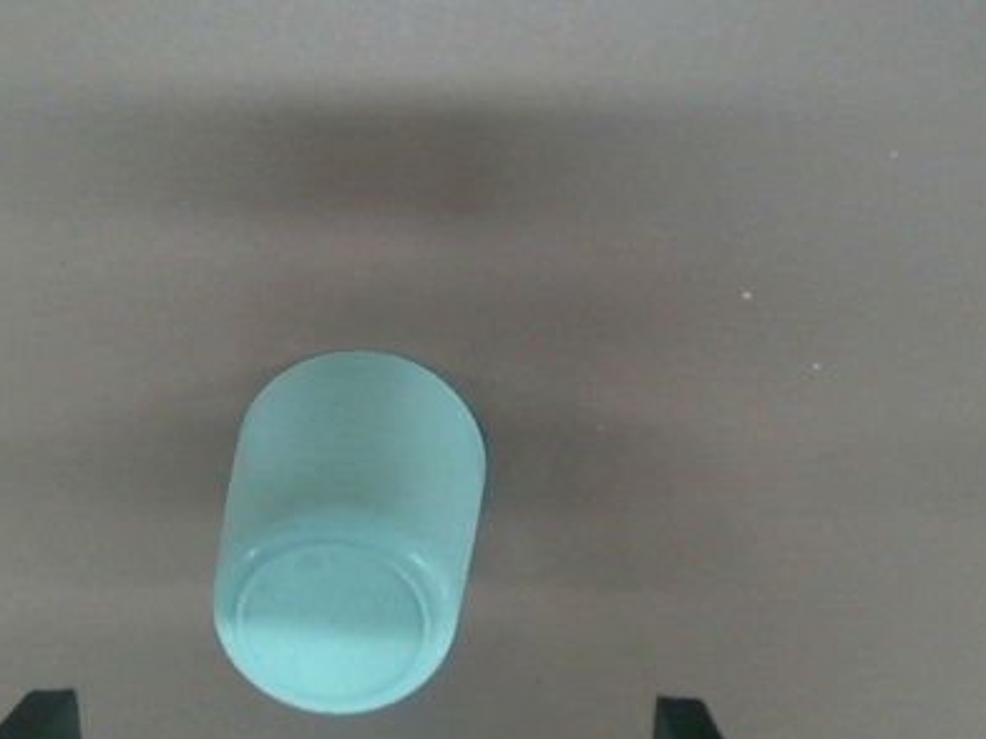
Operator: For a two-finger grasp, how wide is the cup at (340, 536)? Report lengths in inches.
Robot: 2.4 in
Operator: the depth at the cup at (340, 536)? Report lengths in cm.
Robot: 21.7 cm
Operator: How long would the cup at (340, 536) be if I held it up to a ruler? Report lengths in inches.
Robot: 4.0 in
